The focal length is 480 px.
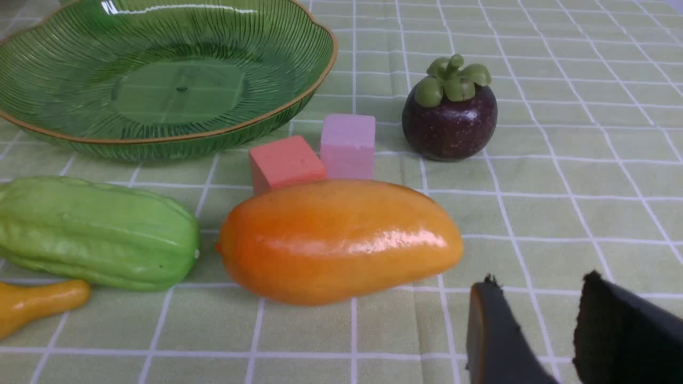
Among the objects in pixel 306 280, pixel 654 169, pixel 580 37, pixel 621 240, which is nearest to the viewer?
pixel 306 280

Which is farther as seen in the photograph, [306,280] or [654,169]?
[654,169]

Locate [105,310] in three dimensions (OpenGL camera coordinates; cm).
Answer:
(-12.4, -5.5, -24.6)

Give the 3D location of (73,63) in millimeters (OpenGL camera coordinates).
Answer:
(-226, 111, -395)

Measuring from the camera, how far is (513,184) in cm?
32.5

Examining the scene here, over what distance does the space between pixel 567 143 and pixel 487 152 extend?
0.06 meters

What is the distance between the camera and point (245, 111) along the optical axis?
0.37 m

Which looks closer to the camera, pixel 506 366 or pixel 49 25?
pixel 506 366

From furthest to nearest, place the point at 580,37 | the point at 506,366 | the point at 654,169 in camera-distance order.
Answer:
the point at 580,37, the point at 654,169, the point at 506,366

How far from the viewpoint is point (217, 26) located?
446 mm

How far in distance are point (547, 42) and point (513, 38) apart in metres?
0.03

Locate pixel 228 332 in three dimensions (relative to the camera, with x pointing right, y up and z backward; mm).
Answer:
(-61, -64, -238)

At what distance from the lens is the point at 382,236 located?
0.735 feet

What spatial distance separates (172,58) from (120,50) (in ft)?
0.14

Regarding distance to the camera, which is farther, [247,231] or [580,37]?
[580,37]

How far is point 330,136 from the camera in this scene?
0.981ft

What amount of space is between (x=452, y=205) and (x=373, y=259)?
10.5 cm

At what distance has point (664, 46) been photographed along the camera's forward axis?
0.49 m

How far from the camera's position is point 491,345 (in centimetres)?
8.6

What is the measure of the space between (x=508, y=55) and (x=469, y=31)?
58 millimetres

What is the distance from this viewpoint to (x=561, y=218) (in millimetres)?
303

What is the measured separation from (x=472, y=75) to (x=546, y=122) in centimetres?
10.7

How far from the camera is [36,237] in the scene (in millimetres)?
235
